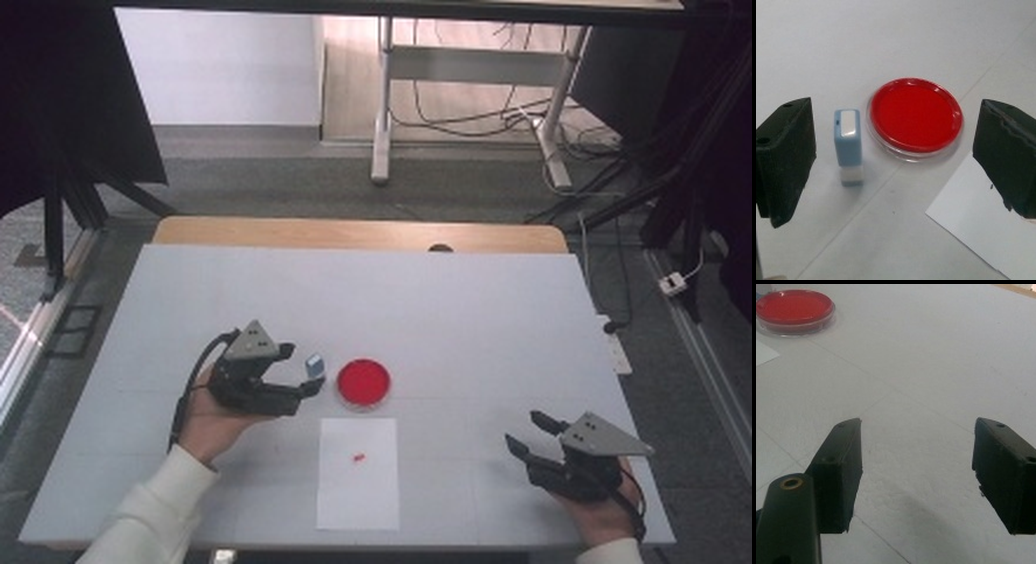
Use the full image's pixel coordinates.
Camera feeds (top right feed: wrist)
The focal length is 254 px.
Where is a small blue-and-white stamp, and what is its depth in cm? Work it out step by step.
Location: (848, 145)
Edge pixels: (836, 148), (861, 146)
Size in pixels = sqrt((861 - 836)^2 + (148 - 146)^2) = 25 px
Actual size: about 1.5 cm
Distance from the camera = focal length * actual size / size in pixels = 254 * 1.5 / 25 = 15.2 cm
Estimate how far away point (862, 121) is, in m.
0.214
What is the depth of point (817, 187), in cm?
17.9
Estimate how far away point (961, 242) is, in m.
0.166
